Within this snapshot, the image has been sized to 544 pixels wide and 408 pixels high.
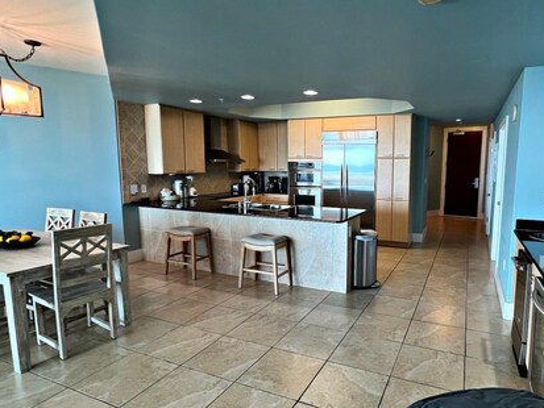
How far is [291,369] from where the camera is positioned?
7.93ft

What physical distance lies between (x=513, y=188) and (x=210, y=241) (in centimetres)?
364

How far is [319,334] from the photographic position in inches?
113

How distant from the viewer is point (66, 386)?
2.47 m

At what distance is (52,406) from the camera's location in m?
2.28

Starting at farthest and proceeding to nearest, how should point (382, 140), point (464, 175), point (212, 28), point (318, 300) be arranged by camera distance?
point (464, 175) > point (382, 140) > point (318, 300) > point (212, 28)

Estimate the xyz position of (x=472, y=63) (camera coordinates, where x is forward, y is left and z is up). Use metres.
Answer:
(2.60, -1.68, 1.17)

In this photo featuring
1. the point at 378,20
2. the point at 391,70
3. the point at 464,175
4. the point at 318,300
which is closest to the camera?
the point at 378,20

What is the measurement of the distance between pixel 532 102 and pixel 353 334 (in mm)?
2526

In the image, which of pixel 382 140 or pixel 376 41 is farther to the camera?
pixel 382 140

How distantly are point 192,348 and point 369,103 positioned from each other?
467 cm

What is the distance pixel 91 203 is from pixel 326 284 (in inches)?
133

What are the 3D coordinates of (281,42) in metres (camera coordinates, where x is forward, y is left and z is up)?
(2.49, -0.09, 1.16)

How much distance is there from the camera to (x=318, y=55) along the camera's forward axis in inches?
107

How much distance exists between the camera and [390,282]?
403cm

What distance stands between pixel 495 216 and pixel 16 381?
572 centimetres

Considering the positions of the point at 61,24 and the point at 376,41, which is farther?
the point at 61,24

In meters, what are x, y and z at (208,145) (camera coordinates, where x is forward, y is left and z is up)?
(6.45, 1.06, 1.06)

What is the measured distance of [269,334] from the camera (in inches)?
116

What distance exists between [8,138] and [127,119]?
52.8 inches

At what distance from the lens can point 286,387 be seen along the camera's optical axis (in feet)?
7.29

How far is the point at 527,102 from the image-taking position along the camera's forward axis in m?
2.60

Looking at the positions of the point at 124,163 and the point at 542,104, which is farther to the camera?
the point at 124,163
